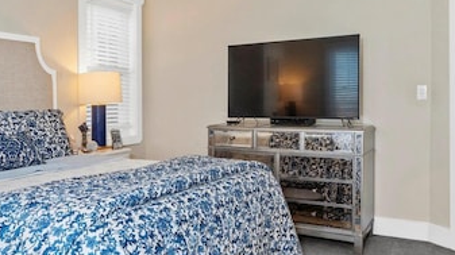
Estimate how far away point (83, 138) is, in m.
4.051
